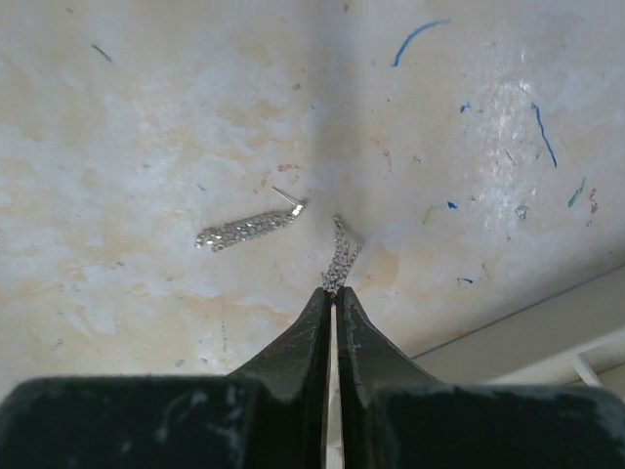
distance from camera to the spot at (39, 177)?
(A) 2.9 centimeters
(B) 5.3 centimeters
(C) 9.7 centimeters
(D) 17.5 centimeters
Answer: D
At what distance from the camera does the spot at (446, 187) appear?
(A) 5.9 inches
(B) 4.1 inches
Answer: A
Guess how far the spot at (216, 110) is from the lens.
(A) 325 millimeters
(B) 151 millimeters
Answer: B
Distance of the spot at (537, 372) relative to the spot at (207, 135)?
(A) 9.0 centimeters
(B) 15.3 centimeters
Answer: B
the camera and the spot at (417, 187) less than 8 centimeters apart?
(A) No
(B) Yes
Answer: A
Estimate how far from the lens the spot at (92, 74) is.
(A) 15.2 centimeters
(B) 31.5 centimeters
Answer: A
